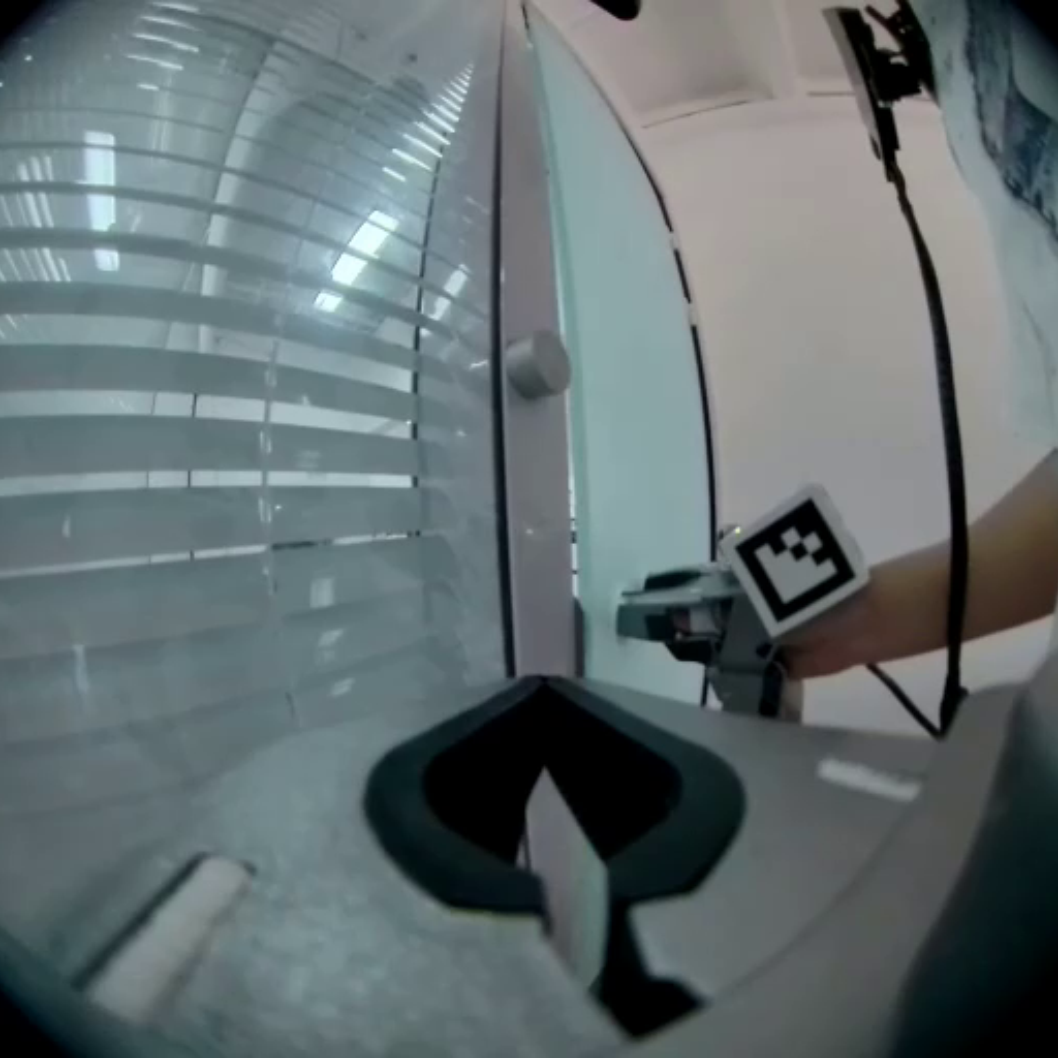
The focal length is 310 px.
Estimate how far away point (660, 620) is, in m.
0.22
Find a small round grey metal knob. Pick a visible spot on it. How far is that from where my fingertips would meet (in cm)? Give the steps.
Where the fingertips would meet: at (549, 666), depth: about 11.0 cm
Small round grey metal knob: at (542, 381), depth: about 12.1 cm
Forward = object depth - fingertip depth = 12.1 - 11.0 = 1.1 cm
Right of the fingertips: about -0.2 cm
Down from the fingertips: about -11.1 cm
Total distance = sqrt(forward^2 + right^2 + down^2) = sqrt(1.1^2 + (-0.2)^2 + (-11.1)^2) = 11.2 cm
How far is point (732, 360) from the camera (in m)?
0.91
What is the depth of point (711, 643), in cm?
20.7
